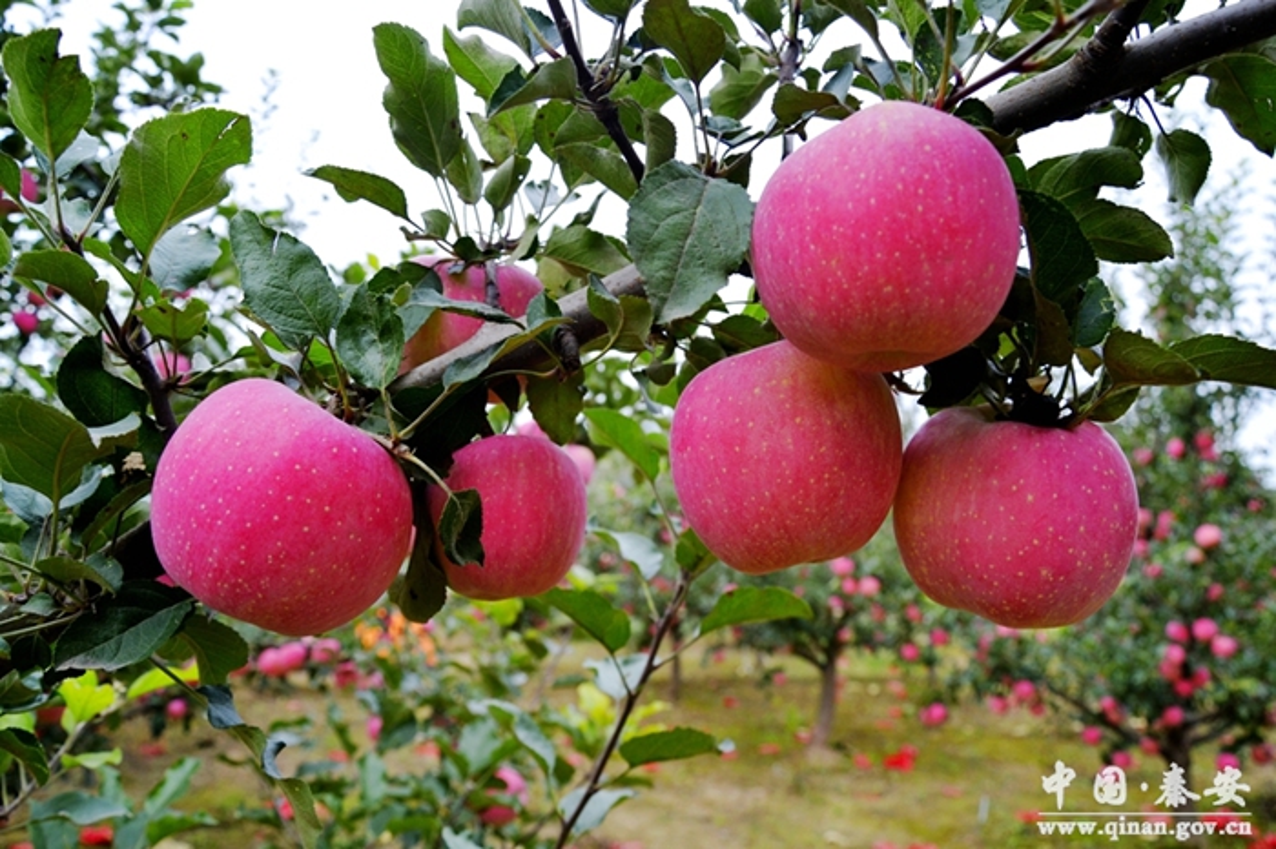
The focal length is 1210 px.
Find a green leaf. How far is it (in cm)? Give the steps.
Pixel: (686, 237)
Opposite edges: (675, 317), (695, 170)
Size in the image = √((695 − 675)² + (317 − 170)²) = 148 px
Real size ≈ 4.5 cm
Distance from the camera = focal length × real size / size in the image = 1210 × 4.5 / 148 = 36.8 cm
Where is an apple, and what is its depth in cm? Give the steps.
Pixel: (886, 239)
Opposite edges: (781, 330), (992, 148)
Size in the image = √((992 − 781)² + (330 − 148)²) = 279 px
Real size ≈ 8.2 cm
Distance from the camera = focal length × real size / size in the image = 1210 × 8.2 / 279 = 35.6 cm
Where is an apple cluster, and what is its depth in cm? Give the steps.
Pixel: (832, 412)
Opposite edges: (810, 143), (992, 620)
Size in the image = √((992 − 810)² + (620 − 143)²) = 511 px
Real size ≈ 17.3 cm
Distance from the camera = focal length × real size / size in the image = 1210 × 17.3 / 511 = 41.0 cm
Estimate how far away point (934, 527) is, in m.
0.423
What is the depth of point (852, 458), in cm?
41.3
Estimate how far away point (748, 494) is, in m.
0.424
